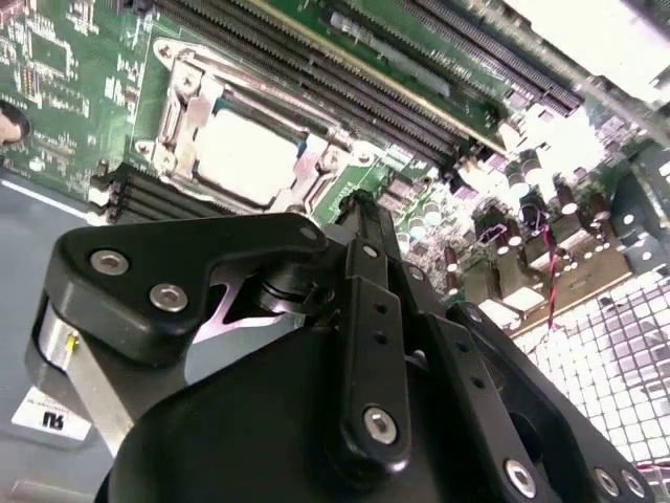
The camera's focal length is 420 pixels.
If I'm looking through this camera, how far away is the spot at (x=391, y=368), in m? 0.077 meters.
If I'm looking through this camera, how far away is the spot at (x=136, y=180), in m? 0.219 meters.
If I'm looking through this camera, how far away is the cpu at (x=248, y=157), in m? 0.193 meters.
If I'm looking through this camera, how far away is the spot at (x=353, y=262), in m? 0.114 meters.
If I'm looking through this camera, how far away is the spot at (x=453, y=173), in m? 0.178 meters.
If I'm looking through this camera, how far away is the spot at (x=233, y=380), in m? 0.069 meters.
